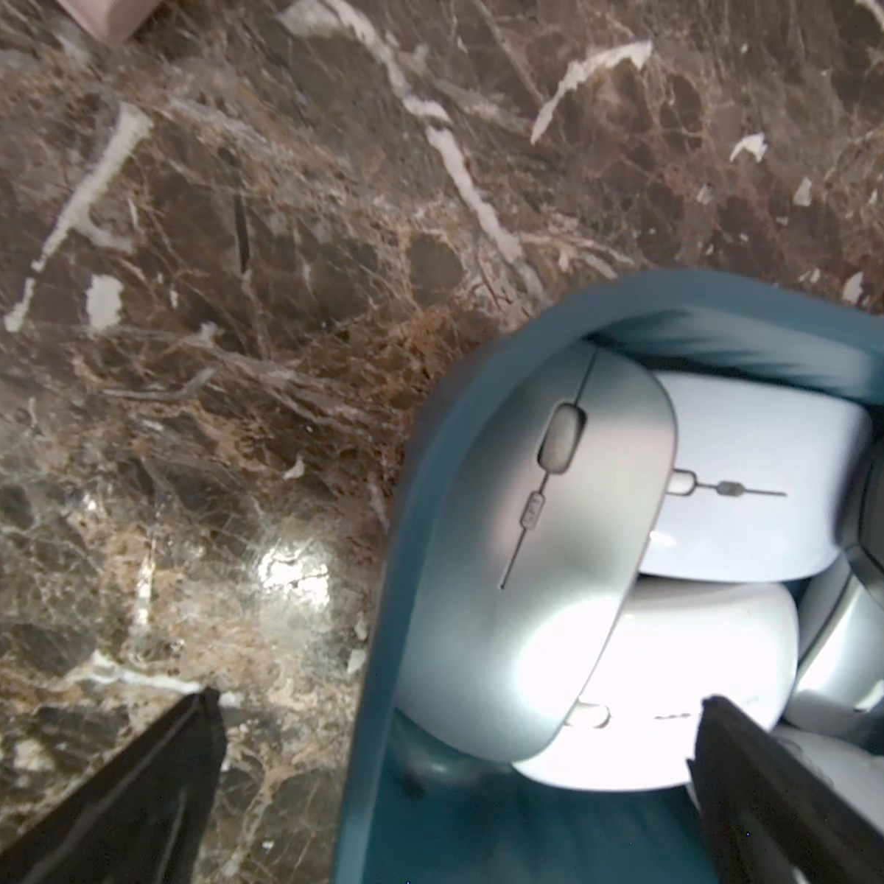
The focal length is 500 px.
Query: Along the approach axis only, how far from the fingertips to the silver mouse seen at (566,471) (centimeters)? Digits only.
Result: 4.0
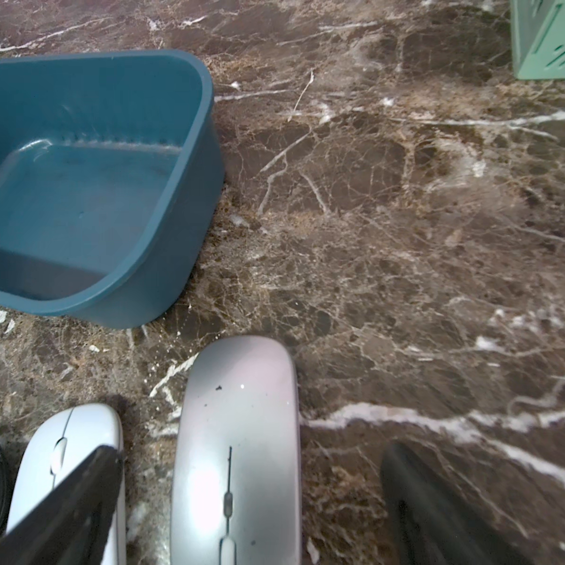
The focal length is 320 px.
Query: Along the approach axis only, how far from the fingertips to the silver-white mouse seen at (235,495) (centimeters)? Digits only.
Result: 1.9
